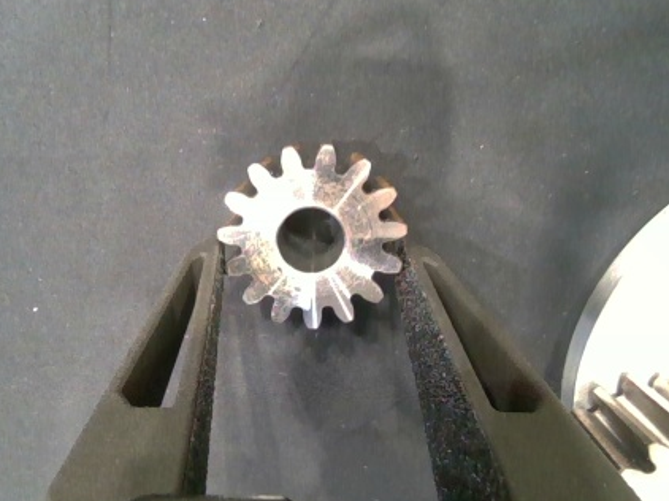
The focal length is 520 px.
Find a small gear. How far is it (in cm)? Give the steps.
Location: (324, 210)
Edges: (285, 150), (338, 316)
Size in pixels = sqrt((338 - 285)**2 + (316 - 150)**2) = 174 px
Actual size ~ 4.2 cm
Depth = focal length * actual size / size in pixels = 520 * 4.2 / 174 = 12.6 cm
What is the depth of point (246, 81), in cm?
13.2
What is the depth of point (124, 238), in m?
0.146
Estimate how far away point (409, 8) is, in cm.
12.4
